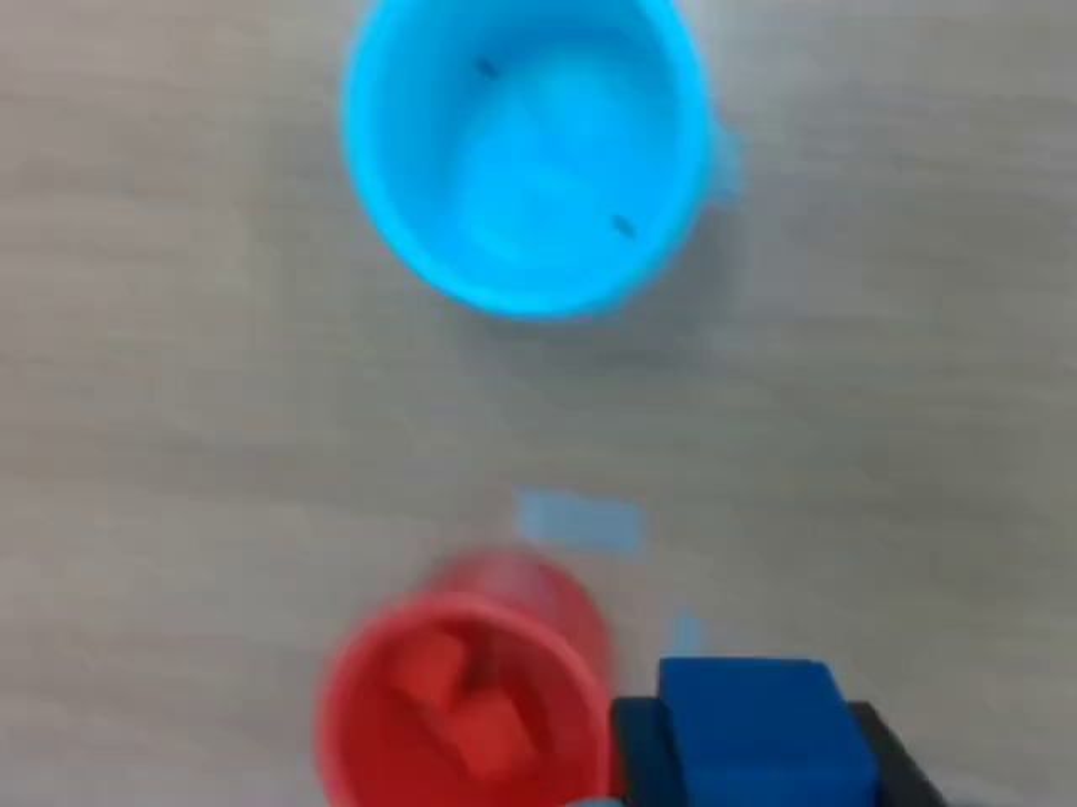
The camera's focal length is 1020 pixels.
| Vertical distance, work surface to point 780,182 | 0.0 inches. |
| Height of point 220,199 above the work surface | 0.0 inches. |
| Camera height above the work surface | 14.0 inches. |
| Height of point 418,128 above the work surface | 1.4 inches. |
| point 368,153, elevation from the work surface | 2.8 inches. |
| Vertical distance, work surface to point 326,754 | 2.9 inches. |
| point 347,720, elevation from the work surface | 2.5 inches. |
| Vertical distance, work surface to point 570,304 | 2.9 inches. |
